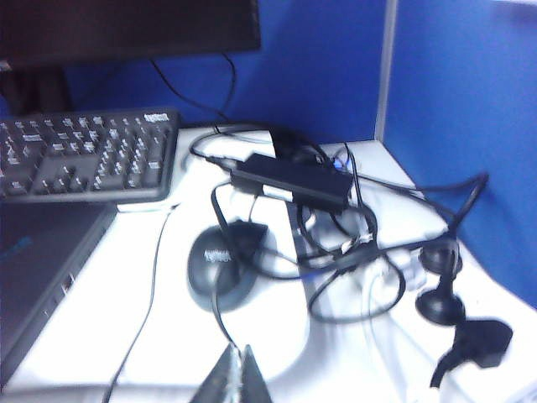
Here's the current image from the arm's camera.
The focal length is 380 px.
How far should the hand move laterally to line up with the mouse at pixel column 210, row 255?
Answer:
left 4.3 centimetres
Looking down the gripper's axis, how far ahead of the tips is the separate black keyboard at pixel column 105, row 155?
Answer:
35.1 centimetres
Tell me the sideways distance I'd have to cover to line up with the separate black keyboard at pixel column 105, row 155.
Answer:
left 19.9 centimetres
How far should the end effector advance along its axis to be level with the mouse at pixel column 210, row 255?
Answer:
16.3 centimetres
How far to the left or right of where the gripper is pointing is the laptop at pixel column 49, row 239?
Answer:
left 19.0 centimetres
Please estimate how far the laptop at pixel column 49, row 239 lies ahead of the gripper tips along its pointing axis.
Answer:
20.0 centimetres
